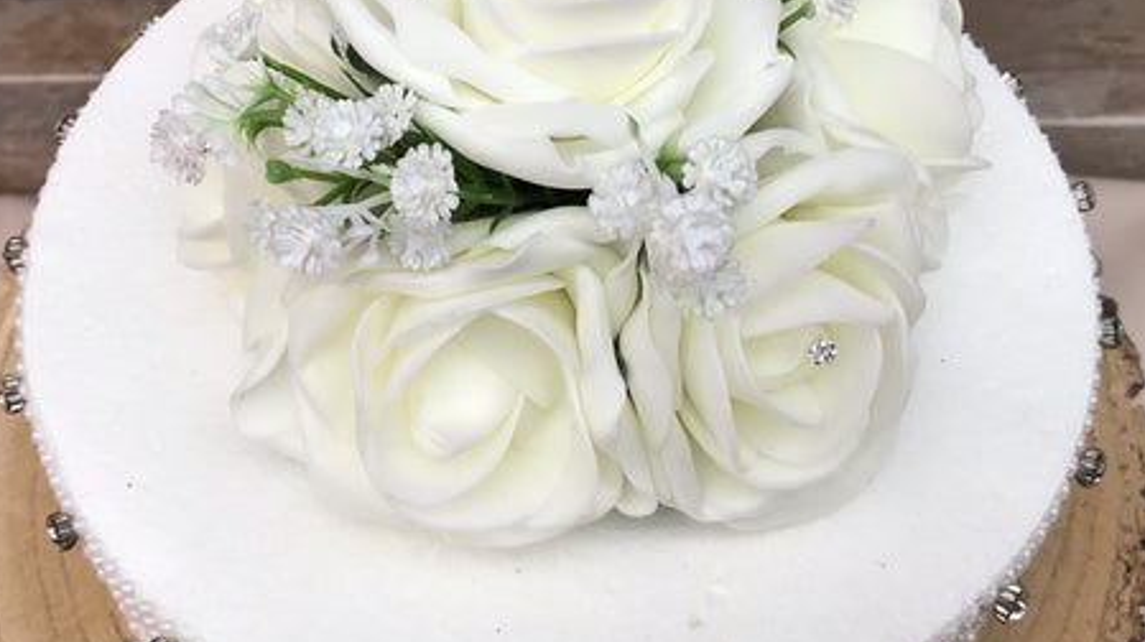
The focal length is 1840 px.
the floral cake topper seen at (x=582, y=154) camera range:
30.4 centimeters
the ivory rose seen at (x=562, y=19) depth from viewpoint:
30.1 centimeters
